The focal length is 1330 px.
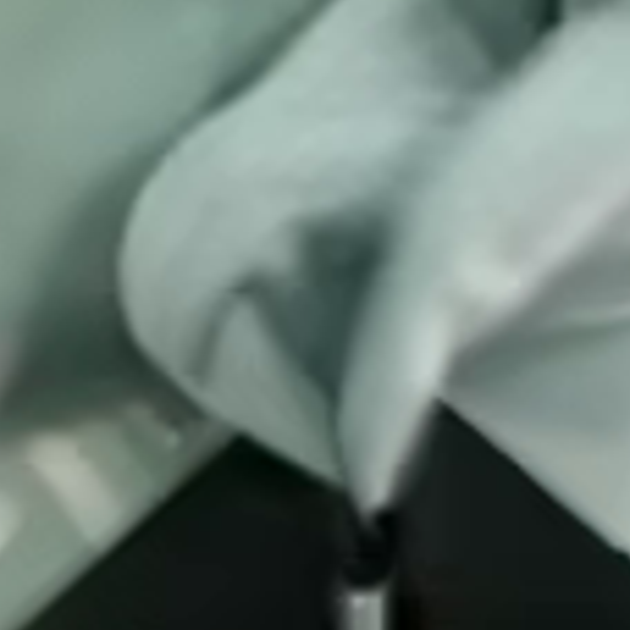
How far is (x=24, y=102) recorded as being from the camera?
13.7 centimetres

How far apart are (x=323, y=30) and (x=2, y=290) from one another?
0.156 feet

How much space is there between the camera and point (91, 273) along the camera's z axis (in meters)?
0.153

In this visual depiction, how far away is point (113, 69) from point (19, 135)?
12 mm

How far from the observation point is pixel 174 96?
0.149 meters

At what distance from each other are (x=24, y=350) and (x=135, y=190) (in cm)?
2.2

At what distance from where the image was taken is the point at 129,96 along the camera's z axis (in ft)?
0.475

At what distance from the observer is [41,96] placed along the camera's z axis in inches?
5.43

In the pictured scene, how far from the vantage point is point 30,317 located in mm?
150

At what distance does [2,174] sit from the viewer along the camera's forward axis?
13.9cm

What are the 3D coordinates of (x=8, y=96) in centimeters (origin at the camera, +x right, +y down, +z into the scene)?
(-3.1, -2.2, 13.6)

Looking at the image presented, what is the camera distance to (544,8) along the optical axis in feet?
0.592

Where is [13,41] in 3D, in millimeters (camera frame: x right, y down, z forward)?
(-30, -27, 133)

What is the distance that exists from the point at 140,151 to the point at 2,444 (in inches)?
1.47

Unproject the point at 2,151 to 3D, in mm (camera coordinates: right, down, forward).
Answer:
(-32, -17, 138)

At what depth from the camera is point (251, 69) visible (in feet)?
0.504
